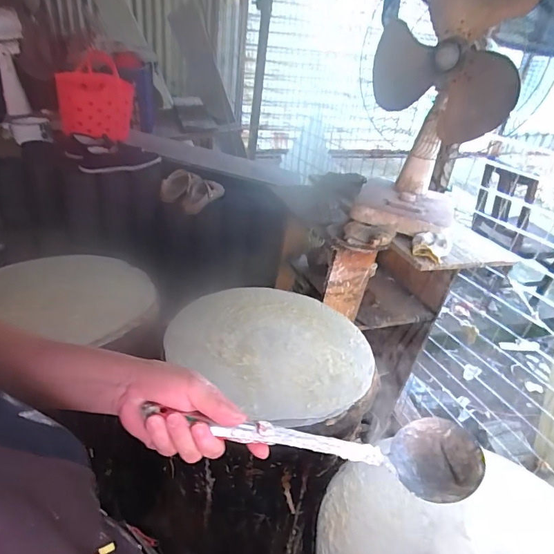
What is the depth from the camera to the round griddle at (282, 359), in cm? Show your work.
Opposite edges: (164, 335), (376, 376)
Actual size parallel to the image plane ≈ 40.5 cm
Apparent size = √((376 − 164)² + (376 − 335)²) = 216 px
Focal length ≈ 410 px
Depth = focal length × actual size / apparent size = 410 × 40.5 / 216 = 76.9 cm
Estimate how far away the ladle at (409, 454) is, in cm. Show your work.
Opposite edges: (183, 415), (481, 482)
Actual size parallel to the image plane ≈ 30.3 cm
Apparent size = √((481 − 183)² + (482 − 415)²) = 305 px
Depth = focal length × actual size / apparent size = 410 × 30.3 / 305 = 40.7 cm
